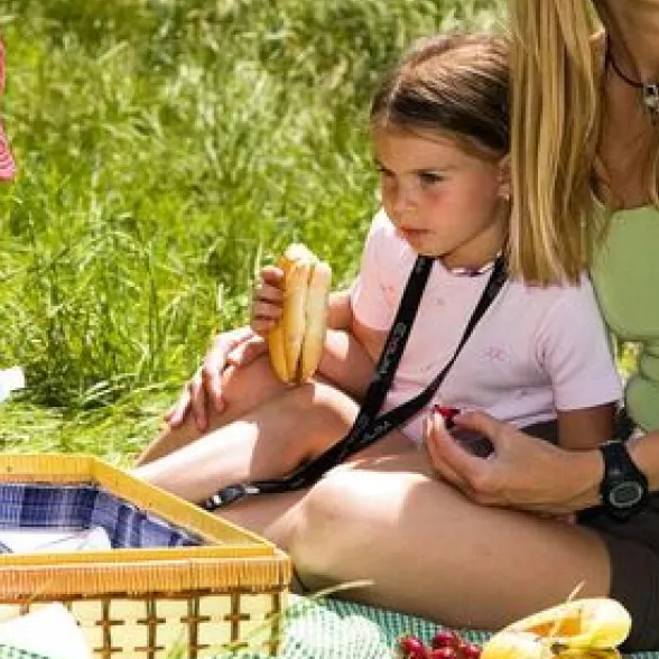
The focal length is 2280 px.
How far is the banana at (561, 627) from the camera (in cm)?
325.4
